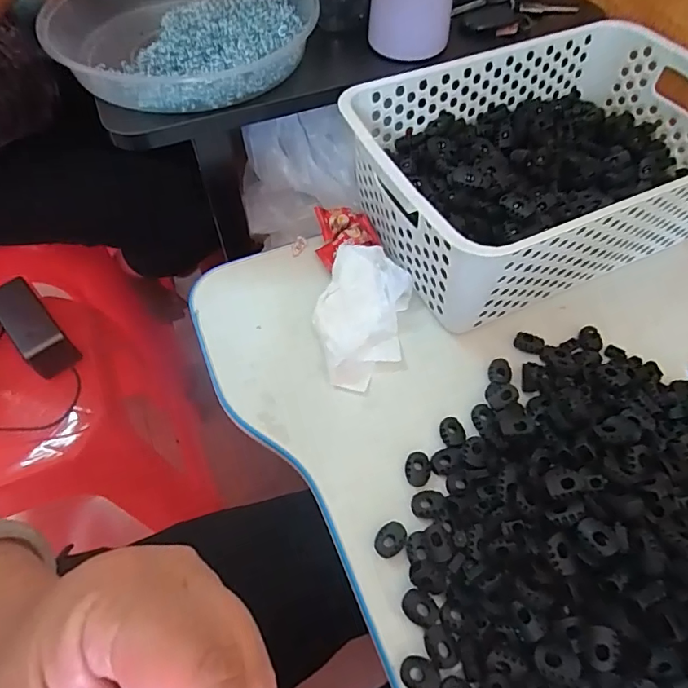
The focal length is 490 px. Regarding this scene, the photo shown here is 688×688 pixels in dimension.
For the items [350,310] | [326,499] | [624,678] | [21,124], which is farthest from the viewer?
[21,124]

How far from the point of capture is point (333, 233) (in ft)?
1.480

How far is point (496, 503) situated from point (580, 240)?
0.639 ft

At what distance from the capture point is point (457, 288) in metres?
0.363

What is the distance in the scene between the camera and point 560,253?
35.8cm

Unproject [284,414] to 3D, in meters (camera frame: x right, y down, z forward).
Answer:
(-0.044, 0.052, 0.367)

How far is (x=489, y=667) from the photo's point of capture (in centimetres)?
26.6

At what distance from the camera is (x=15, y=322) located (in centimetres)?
58.8

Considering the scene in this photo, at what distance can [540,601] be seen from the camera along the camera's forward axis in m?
0.266

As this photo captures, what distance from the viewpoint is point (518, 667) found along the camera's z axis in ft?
0.861

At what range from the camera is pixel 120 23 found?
1.684 feet

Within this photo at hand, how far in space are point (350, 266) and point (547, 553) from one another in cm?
25.2

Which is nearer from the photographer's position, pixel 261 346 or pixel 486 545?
pixel 486 545

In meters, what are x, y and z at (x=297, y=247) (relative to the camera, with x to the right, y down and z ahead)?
(-0.043, -0.091, 0.466)

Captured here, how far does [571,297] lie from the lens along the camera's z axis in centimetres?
43.4

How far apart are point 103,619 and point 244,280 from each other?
34.0 cm

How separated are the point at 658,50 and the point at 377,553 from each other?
523mm

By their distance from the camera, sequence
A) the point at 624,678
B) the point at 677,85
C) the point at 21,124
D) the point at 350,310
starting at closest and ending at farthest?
1. the point at 624,678
2. the point at 350,310
3. the point at 677,85
4. the point at 21,124

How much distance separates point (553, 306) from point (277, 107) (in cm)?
29.6

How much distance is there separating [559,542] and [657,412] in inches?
5.32

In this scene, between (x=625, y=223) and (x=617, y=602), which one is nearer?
(x=617, y=602)

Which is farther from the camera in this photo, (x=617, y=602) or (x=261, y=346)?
(x=261, y=346)

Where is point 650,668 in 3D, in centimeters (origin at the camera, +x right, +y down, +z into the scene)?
(15.0, 15.9, 24.2)
